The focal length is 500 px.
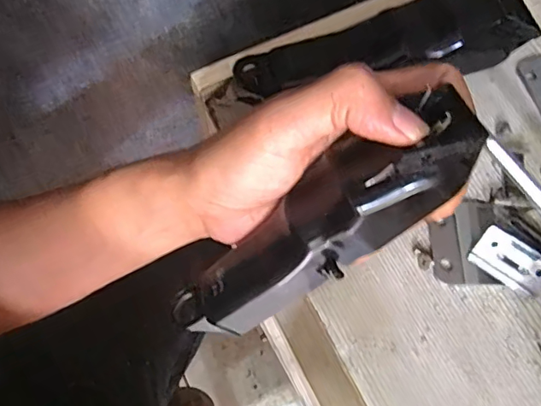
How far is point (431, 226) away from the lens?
0.900ft

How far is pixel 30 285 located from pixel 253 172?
0.645 ft

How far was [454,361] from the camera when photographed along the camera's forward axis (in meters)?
0.251

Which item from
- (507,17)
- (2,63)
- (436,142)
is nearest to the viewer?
(436,142)

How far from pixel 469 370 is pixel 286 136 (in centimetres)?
15.6

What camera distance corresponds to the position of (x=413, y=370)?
250 mm

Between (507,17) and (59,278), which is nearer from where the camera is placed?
(507,17)

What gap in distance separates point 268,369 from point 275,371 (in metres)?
0.015

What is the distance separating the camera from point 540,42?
1.022ft

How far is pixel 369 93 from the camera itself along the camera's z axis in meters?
0.182

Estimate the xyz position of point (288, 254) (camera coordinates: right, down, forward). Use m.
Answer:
(0.008, 0.024, 0.227)

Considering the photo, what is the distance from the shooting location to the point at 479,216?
27.5cm

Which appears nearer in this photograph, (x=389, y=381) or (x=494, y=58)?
(x=389, y=381)

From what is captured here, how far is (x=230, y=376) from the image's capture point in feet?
3.568

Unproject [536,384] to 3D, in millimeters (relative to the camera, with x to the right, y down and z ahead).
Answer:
(132, 90, 247)

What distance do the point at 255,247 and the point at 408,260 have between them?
0.283 ft

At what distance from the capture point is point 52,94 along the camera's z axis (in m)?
0.448

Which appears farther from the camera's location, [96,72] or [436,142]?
[96,72]

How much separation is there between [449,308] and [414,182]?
0.321 ft

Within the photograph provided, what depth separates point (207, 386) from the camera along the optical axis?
1.081 m

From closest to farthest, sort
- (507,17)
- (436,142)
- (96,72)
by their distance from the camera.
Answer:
(436,142) → (507,17) → (96,72)

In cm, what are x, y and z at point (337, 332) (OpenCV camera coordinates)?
(3.4, 6.7, 25.6)
